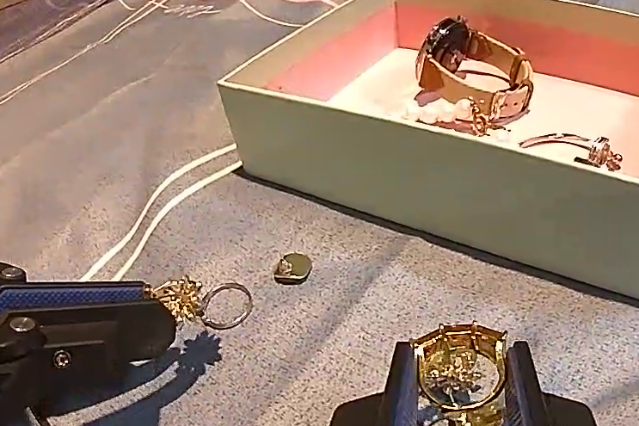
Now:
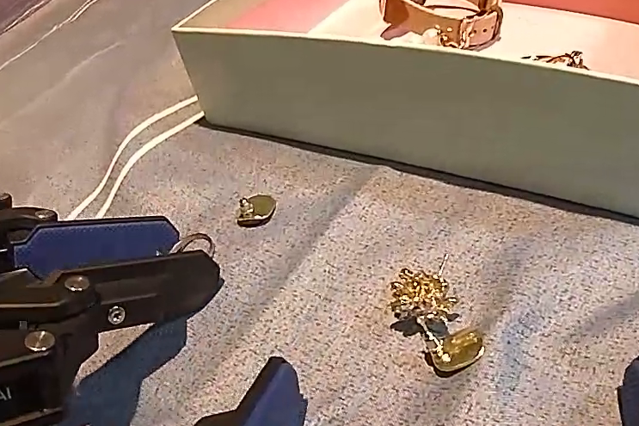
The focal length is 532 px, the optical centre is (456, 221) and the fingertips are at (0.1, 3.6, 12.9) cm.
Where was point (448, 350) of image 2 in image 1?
[471, 419]
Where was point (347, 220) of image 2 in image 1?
[381, 289]
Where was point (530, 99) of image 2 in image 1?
[556, 192]
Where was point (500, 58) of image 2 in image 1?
[530, 147]
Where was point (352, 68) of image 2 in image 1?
[392, 147]
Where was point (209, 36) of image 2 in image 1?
[253, 95]
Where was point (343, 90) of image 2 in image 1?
[383, 165]
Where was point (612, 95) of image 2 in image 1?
[631, 196]
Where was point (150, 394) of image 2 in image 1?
out of view
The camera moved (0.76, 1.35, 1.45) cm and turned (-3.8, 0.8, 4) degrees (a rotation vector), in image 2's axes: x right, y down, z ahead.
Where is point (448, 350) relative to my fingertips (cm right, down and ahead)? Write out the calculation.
In image 1: (471, 419)
Lens distortion: too large to triangulate
Estimated depth ≈ 13.0 cm
Right of the camera = (x - centre x) * depth / focal length = (448 - 456) * 13.0 / 532 = -0.2 cm
Down from the camera = (y - centre y) * depth / focal length = (350 - 221) * 13.0 / 532 = 3.2 cm
Offset = (right, down, depth) - fingertips = (-0.2, 3.2, 13.0) - (0.1, 3.6, 12.9) = (-0.3, -0.4, 0.1) cm
Between the fingers? yes
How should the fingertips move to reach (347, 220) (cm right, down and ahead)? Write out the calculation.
In image 1: (381, 289)
Lens distortion: small
With the camera's turn undone = (381, 289) rotated by (3.8, -0.8, -4) degrees = (378, 259)
Disparity in y = 259 - 220 = 39 px
Pixels from centre = 259 - 221 = 38 px
Depth = (focal length * move down - pixels from centre * move ahead) / disparity = (532 * 1.35 - 38 * 1.45) / 39 = (718.2 - 55.1) / 39 = 663.1 / 39 = 17.0 cm
Right of the camera = (x - centre x) * depth / focal length = (347 - 456) * 17.0 / 532 = -3.5 cm
Down from the camera = (y - centre y) * depth / focal length = (220 - 221) * 17.0 / 532 = 0.0 cm
Offset = (right, down, depth) - fingertips = (-3.5, 0.0, 17.0) - (0.1, 3.6, 12.9) = (-3.6, -3.6, 4.1) cm
Between the fingers? no
